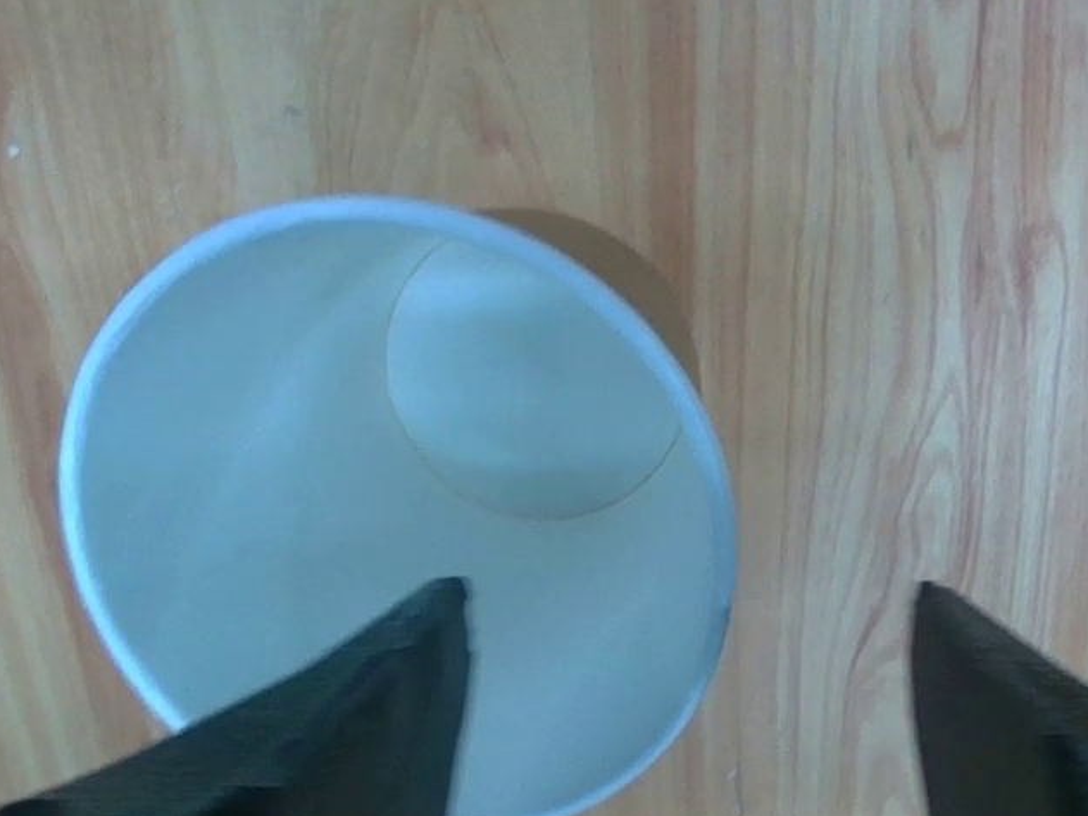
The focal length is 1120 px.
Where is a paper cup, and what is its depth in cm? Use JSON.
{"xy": [383, 408], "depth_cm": 22.5}
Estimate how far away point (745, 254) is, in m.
0.217
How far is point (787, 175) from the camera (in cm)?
21.1
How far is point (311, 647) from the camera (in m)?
0.173
